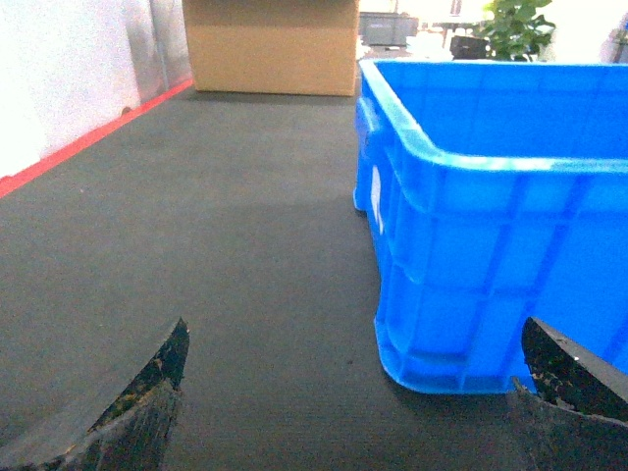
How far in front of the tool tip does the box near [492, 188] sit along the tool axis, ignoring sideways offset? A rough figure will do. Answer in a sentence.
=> Along the tool axis, the box near [492, 188] sits beyond the tool tip by 10 cm.
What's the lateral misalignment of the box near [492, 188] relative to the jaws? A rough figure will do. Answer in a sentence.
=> With respect to the gripper tips, the lateral displacement of the box near [492, 188] is 7 cm to the right.
